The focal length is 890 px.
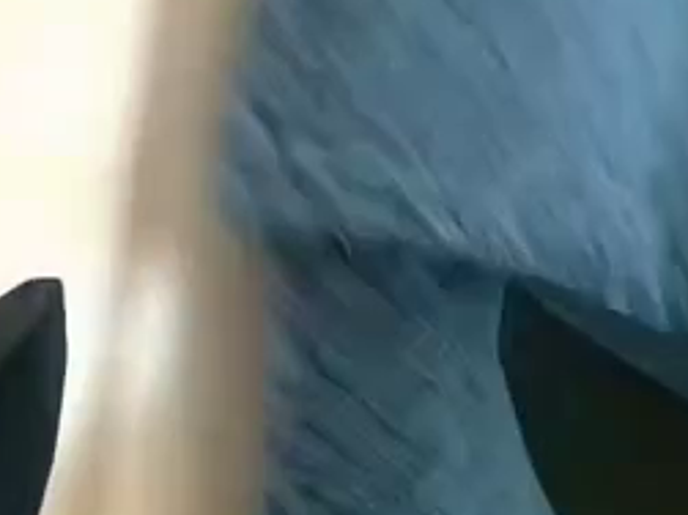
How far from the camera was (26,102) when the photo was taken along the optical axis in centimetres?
15.1

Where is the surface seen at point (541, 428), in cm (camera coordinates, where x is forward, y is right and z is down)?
(10.3, 2.1, 1.8)

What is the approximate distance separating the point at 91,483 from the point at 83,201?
0.05 metres

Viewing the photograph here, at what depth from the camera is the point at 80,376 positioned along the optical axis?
148 mm

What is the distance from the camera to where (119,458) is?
14.8 cm

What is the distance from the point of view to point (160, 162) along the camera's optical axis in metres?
0.16

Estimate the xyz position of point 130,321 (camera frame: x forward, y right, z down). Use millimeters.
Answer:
(153, -37, 11)

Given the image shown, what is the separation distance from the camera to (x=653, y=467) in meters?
0.08

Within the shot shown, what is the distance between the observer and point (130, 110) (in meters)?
0.16

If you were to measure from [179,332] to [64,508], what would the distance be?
0.03 m

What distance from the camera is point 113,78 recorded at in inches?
6.26

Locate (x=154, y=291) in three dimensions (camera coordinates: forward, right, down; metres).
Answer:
(0.156, -0.034, 0.006)

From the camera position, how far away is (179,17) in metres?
0.17

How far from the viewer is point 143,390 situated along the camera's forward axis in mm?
152
